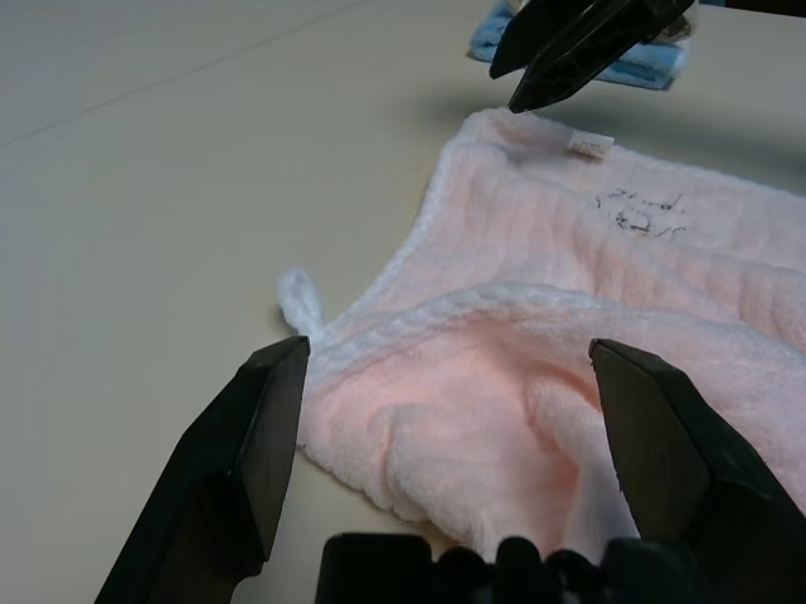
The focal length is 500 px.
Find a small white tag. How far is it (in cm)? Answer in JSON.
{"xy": [586, 144], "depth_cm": 30.8}
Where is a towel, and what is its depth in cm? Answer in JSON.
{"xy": [451, 397], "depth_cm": 18.2}
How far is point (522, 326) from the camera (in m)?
0.170
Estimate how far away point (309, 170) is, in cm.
31.2
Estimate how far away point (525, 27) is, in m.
0.308
